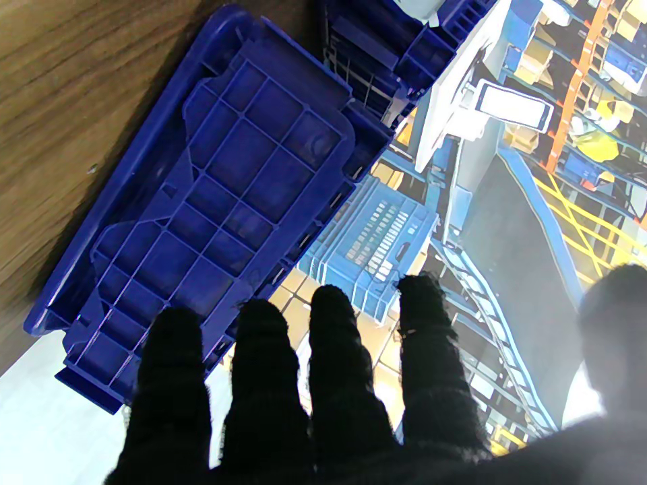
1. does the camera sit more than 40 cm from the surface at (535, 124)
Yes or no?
Yes.
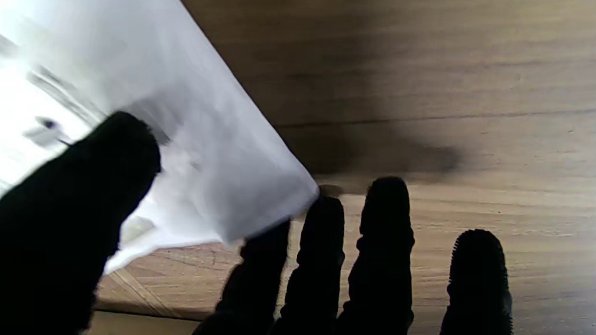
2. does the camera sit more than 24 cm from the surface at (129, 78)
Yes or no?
No.
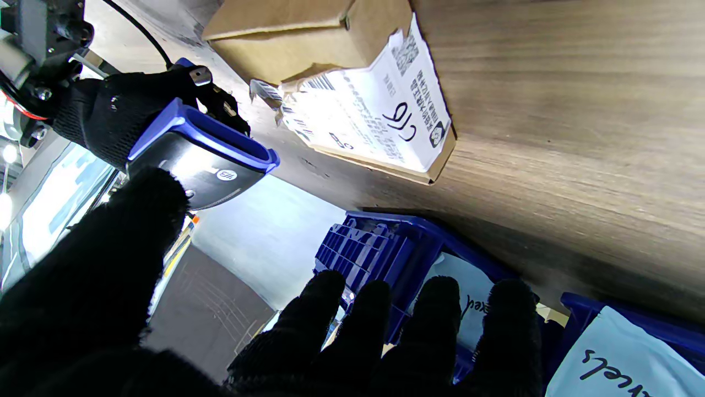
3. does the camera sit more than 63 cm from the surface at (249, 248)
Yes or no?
Yes.
